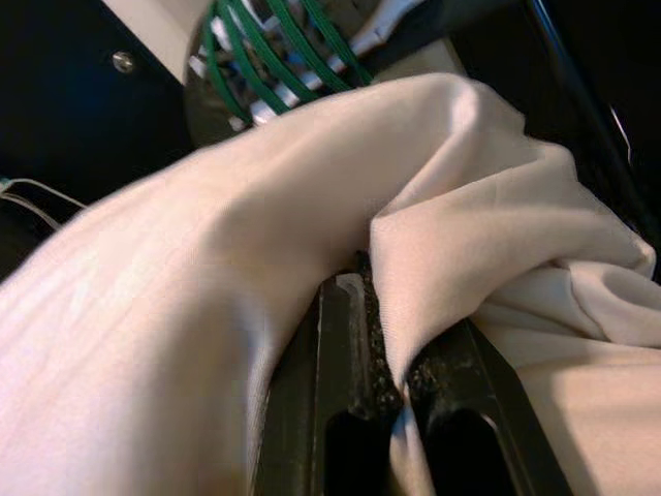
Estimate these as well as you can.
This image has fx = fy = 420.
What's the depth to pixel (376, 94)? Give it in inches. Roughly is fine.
4 inches
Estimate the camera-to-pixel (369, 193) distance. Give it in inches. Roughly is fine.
4 inches
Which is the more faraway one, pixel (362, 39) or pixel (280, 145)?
Pixel (362, 39)
